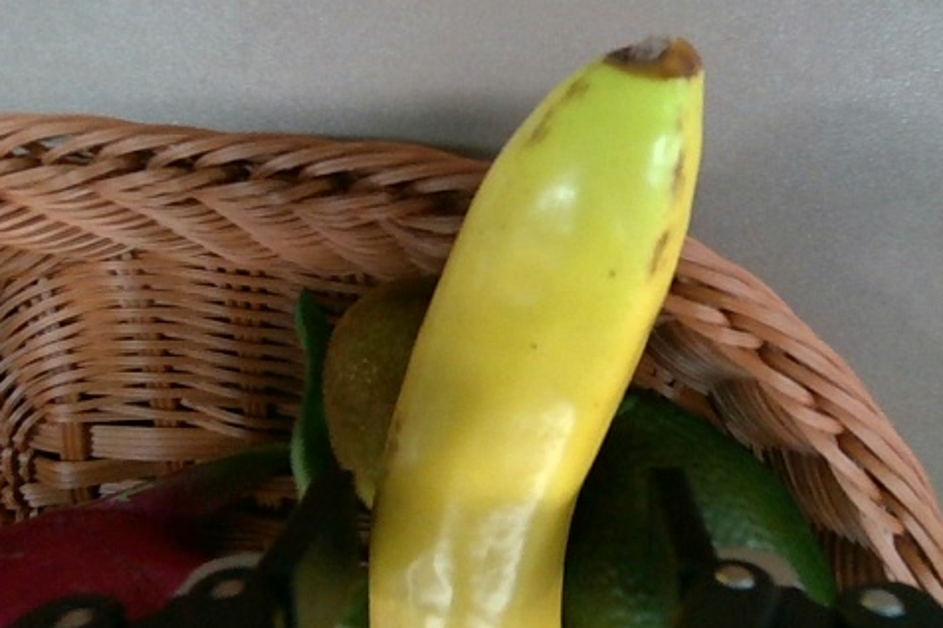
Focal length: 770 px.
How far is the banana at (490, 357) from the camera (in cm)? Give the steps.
Real span ~ 3.9 cm
Edges: (416, 341), (625, 388)
Span in pixels = sqrt((625 - 416)**2 + (388 - 341)**2) = 214 px
Depth = focal length * real span / span in pixels = 770 * 3.9 / 214 = 14.0 cm
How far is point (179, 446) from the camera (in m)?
0.246
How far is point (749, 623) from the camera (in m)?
0.102
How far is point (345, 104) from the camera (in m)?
0.227
